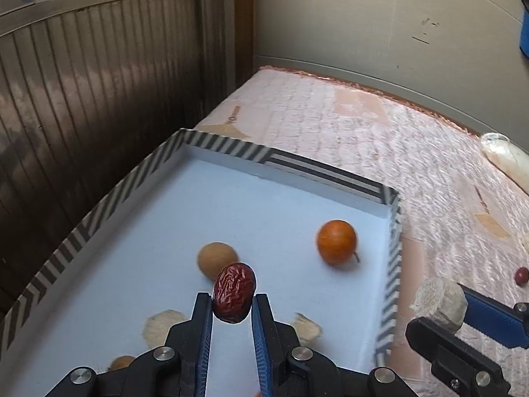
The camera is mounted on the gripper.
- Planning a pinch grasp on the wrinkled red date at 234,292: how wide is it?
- 1.8cm or so.
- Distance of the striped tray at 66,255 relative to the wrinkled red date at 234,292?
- Around 13.7cm.
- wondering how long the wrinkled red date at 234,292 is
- It measures roughly 2.8cm.
